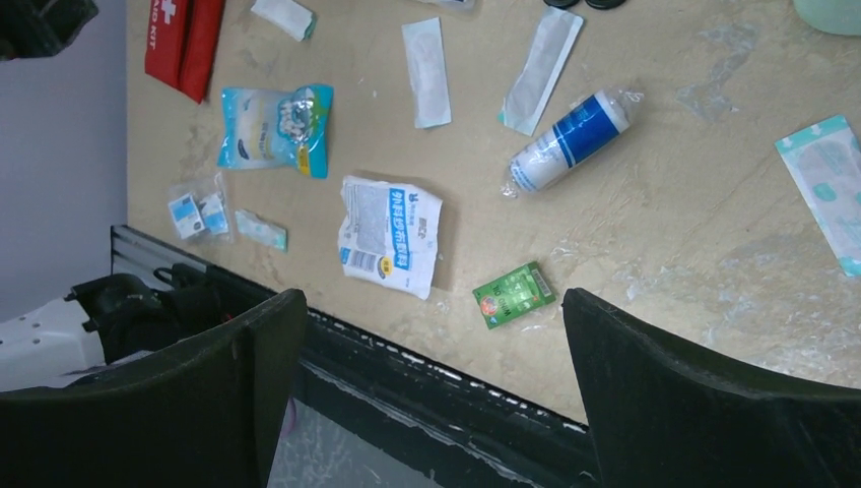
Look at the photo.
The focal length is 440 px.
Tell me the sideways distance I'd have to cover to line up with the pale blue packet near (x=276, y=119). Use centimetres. left 16.7
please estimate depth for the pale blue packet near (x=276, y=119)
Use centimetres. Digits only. 45.8
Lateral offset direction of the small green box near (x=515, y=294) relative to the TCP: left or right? right
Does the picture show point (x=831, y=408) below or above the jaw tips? below
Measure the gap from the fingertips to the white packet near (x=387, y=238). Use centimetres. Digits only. 25.4
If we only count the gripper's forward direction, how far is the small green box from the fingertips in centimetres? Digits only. 10.4
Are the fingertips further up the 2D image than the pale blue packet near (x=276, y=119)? no
